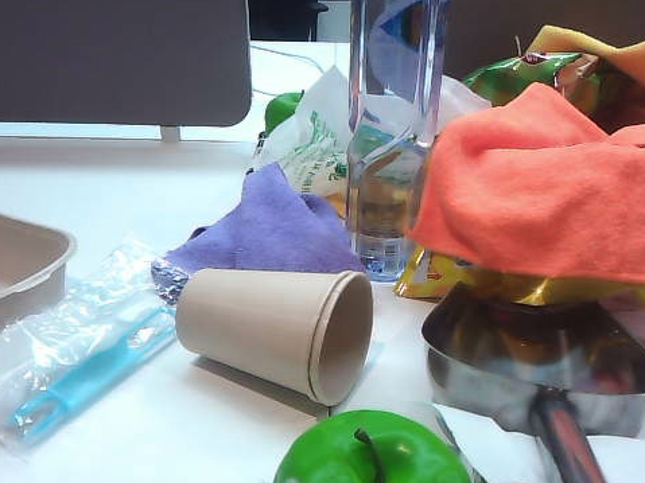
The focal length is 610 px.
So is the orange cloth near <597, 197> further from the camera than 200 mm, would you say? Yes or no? yes
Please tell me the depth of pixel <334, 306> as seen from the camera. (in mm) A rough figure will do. 298 mm
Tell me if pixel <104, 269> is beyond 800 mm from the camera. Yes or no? no
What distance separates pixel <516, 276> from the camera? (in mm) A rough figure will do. 370 mm
